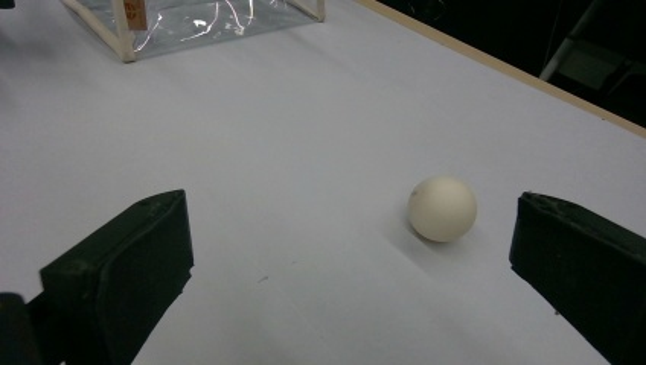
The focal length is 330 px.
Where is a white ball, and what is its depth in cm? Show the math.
Pixel: (442, 207)
Endpoints: (409, 209), (476, 209)
Size in pixels = 476 - 409 = 67 px
Real size: about 3.7 cm
Distance from the camera = focal length * real size / size in pixels = 330 * 3.7 / 67 = 18.2 cm
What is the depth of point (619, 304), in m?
0.06
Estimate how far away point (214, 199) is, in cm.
20.8
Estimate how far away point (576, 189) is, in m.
0.26
